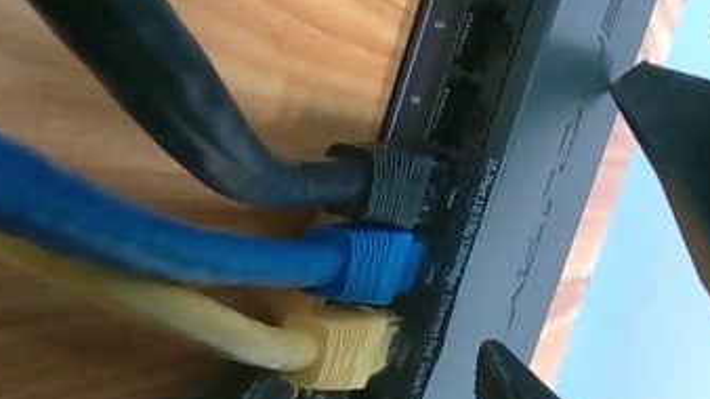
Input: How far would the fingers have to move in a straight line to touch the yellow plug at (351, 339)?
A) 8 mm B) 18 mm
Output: B
